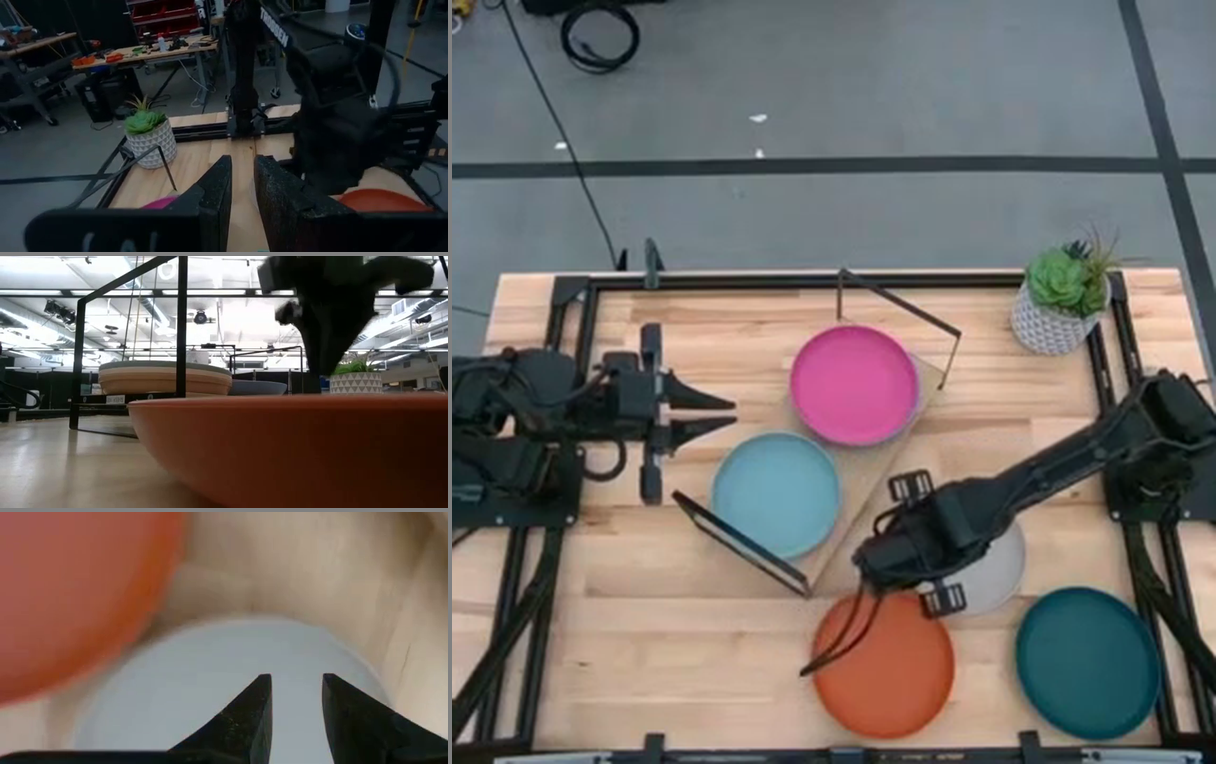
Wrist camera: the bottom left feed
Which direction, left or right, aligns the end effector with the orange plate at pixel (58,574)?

left

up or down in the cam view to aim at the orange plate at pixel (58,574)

up

